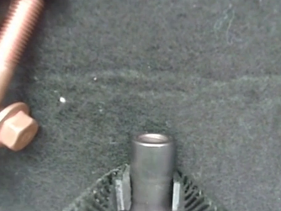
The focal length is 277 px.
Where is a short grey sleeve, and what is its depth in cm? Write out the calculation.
Location: (153, 167)
Endpoints: (130, 178), (171, 180)
Apparent span = sqrt((171 - 130)^2 + (180 - 178)^2) = 41 px
Physical span: about 1.7 cm
Depth = focal length * physical span / apparent span = 277 * 1.7 / 41 = 11.5 cm
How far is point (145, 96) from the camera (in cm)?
11.2
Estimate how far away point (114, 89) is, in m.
0.11
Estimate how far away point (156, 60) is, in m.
0.11
